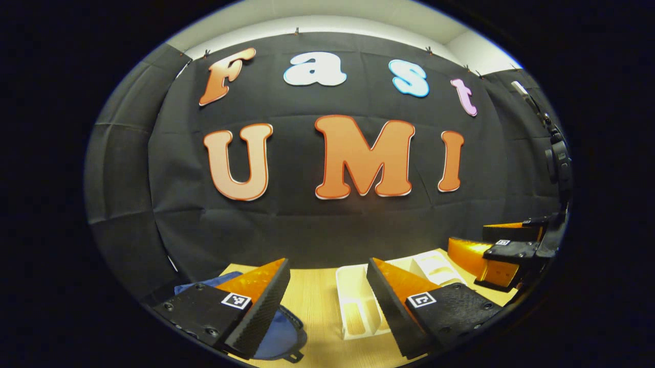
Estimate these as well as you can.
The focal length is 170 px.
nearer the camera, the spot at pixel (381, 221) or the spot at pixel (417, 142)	the spot at pixel (417, 142)
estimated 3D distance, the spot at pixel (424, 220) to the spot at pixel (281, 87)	33.1 inches
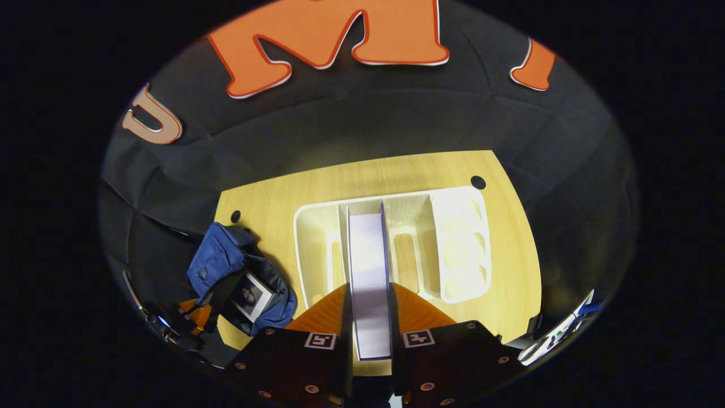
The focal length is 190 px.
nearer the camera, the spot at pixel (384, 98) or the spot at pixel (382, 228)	the spot at pixel (382, 228)
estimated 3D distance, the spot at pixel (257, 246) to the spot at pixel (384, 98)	22.9 inches
